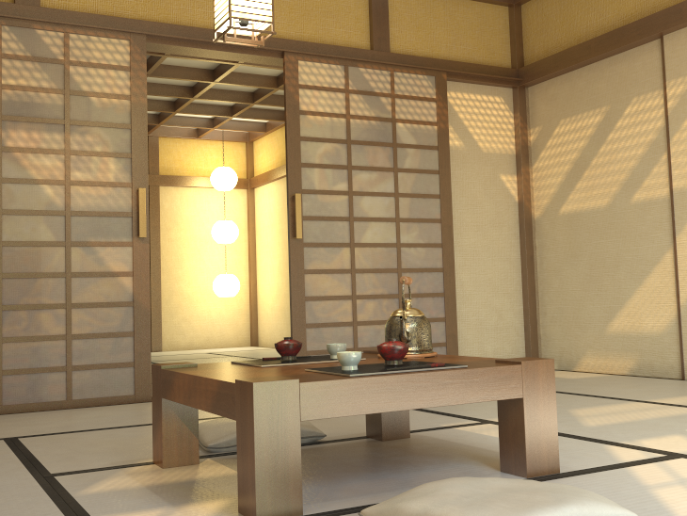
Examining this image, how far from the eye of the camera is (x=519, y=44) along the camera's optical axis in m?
6.62

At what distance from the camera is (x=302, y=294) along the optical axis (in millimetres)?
5562

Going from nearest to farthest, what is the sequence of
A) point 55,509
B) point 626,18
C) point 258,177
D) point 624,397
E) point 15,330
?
point 55,509, point 624,397, point 15,330, point 626,18, point 258,177

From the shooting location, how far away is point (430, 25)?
20.7 ft

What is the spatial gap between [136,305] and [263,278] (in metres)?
6.48

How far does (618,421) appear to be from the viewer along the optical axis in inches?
141

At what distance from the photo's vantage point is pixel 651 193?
18.2ft

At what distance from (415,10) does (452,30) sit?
0.35 meters

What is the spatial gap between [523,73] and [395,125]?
4.19 ft

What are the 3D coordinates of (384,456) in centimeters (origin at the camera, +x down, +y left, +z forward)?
(70, -15, 297)

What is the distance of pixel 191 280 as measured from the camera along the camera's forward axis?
450 inches

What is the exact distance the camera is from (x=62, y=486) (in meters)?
2.66

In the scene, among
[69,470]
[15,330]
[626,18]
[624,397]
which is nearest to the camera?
[69,470]

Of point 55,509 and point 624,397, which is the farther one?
point 624,397

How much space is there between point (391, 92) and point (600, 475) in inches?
156

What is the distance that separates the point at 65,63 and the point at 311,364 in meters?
3.02

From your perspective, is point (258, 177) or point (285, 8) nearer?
point (285, 8)

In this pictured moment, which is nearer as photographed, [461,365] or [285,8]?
[461,365]

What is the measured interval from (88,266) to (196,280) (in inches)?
257

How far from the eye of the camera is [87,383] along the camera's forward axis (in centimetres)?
491

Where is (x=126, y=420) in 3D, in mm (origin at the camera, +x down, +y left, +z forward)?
(810, 1083, 4202)

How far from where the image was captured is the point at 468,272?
633 centimetres

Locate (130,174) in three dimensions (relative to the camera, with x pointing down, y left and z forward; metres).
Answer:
(-0.51, 1.30, 5.09)
